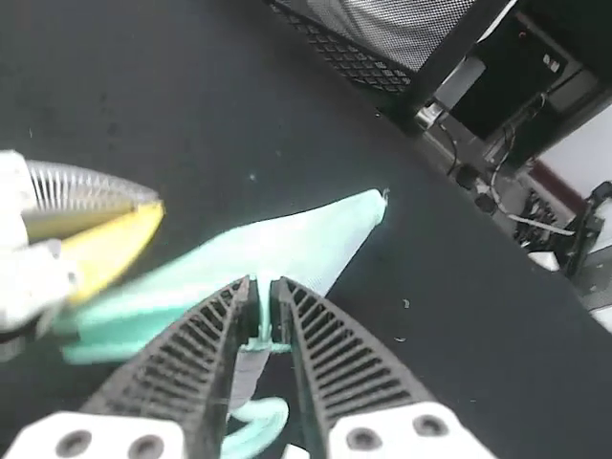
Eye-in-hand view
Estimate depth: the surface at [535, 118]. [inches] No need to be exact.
about 67 in
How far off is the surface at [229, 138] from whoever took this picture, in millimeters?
about 424 mm
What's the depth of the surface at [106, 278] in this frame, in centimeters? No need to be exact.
about 19 cm
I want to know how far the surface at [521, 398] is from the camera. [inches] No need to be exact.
about 16 in
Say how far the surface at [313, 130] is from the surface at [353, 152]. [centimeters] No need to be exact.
about 5 cm
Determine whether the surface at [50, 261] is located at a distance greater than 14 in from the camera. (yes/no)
no
